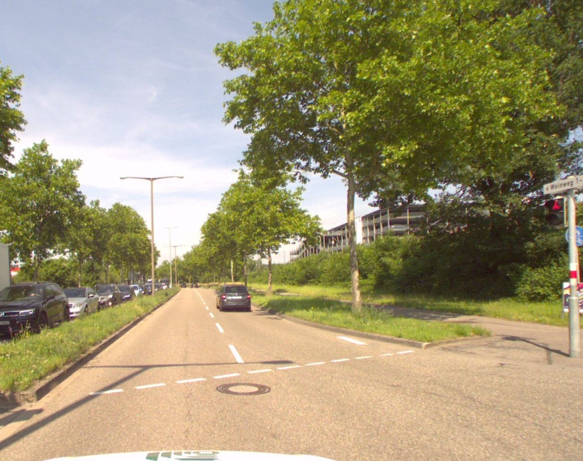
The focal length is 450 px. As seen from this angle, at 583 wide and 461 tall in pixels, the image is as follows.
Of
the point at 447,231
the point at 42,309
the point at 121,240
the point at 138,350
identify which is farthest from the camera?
the point at 121,240

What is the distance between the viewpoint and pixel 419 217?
83.0 feet

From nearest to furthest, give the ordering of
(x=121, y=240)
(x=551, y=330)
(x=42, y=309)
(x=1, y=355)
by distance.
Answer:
(x=1, y=355), (x=42, y=309), (x=551, y=330), (x=121, y=240)

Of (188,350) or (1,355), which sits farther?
(188,350)

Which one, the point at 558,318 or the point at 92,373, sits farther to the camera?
the point at 558,318

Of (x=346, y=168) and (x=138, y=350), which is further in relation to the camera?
(x=346, y=168)

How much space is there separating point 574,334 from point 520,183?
1649 cm

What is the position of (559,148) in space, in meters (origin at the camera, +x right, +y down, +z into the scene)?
(10.51, -3.15, 22.71)

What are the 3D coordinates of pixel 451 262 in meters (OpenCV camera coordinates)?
(8.61, 1.94, 29.12)

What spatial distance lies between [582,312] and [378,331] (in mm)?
7005

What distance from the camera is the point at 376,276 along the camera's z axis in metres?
42.0

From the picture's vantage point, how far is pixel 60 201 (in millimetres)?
29432

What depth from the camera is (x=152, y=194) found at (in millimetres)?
35957

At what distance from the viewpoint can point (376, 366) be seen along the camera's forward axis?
830 cm

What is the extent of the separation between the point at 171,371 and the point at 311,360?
114 inches

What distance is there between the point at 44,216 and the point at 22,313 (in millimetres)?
23732

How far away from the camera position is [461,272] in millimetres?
32029

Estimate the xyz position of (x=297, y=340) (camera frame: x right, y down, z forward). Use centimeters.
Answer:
(6, 275, 1168)

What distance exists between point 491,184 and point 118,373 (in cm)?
2530

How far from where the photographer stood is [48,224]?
32708mm

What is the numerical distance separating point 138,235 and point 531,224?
47.1 metres

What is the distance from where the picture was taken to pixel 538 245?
83.4ft

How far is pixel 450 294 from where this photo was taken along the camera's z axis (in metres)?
30.7
